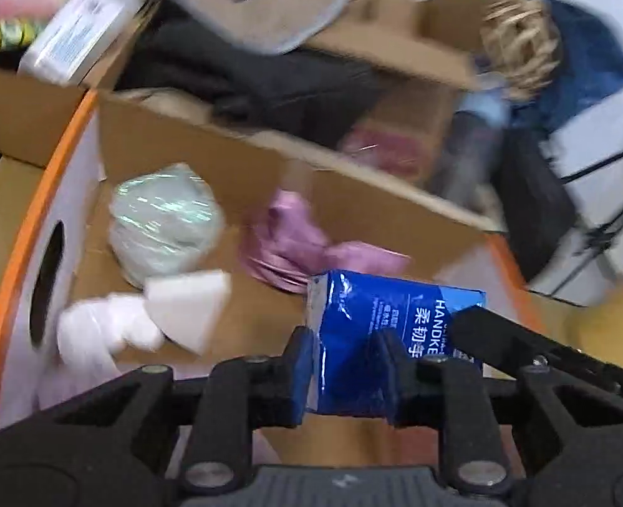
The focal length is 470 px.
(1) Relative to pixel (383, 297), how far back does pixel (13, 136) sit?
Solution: 8.1 centimetres
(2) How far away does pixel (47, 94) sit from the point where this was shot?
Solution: 22.5 centimetres
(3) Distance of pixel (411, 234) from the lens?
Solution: 35.8 centimetres
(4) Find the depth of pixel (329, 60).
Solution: 37.9 centimetres
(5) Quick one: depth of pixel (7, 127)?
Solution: 23.6 centimetres
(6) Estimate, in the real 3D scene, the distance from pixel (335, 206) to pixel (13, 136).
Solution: 22.4 centimetres
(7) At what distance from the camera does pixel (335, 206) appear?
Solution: 32.6 centimetres
